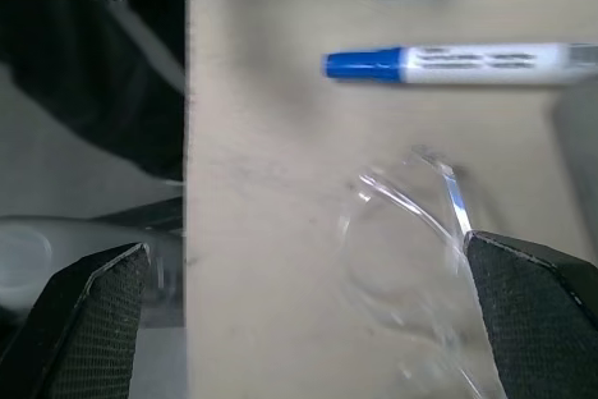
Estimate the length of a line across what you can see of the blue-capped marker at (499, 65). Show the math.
True span ~ 1.4 cm
Edge pixels: (499, 43), (500, 83)
Span in the image = sqrt((500 - 499)**2 + (83 - 43)**2) = 40 px
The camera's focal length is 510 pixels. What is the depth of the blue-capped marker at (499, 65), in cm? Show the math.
Depth = focal length * true span / span in the image = 510 * 1.4 / 40 = 17.9 cm
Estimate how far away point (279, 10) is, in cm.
22.7
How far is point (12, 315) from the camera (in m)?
0.385
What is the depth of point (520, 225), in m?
0.156
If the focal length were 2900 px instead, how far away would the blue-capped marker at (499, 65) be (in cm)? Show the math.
Depth = focal length * true span / span in the image = 2900 * 1.4 / 40 = 101.5 cm
